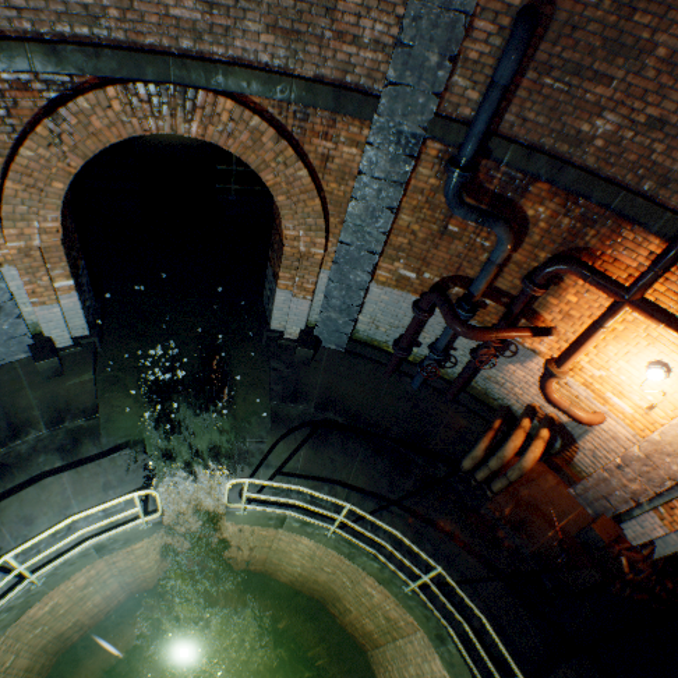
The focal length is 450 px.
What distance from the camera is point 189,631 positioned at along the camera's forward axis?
46.2 feet

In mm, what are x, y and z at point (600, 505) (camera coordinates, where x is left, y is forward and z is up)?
(-4333, 7474, -2794)

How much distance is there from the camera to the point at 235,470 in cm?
725

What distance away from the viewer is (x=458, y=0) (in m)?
4.76

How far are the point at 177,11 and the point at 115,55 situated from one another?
2.67 feet

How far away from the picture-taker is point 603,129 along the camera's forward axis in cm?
530

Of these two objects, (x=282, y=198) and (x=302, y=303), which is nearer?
(x=282, y=198)

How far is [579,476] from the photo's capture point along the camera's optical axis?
7.83m

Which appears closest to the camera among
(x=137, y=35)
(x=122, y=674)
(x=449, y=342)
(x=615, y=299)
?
(x=137, y=35)

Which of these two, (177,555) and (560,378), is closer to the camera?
(560,378)

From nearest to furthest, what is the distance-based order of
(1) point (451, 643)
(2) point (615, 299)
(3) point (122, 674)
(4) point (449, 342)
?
(2) point (615, 299) → (1) point (451, 643) → (4) point (449, 342) → (3) point (122, 674)

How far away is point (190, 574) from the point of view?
10448 mm

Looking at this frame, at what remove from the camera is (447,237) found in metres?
6.82

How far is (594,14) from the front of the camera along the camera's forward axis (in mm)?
4744

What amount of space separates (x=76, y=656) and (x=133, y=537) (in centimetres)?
605

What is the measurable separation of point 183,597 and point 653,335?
12.7 m

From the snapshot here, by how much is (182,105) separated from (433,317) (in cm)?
492

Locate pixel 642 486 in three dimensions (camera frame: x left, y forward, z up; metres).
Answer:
(-4.56, 6.82, -2.24)

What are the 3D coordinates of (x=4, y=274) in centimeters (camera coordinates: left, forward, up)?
(474, 618, 90)

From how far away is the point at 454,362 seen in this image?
8.32 meters

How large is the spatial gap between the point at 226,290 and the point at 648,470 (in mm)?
8327

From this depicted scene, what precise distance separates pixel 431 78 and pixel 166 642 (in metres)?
16.7

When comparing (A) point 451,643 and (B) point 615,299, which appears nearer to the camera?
(B) point 615,299
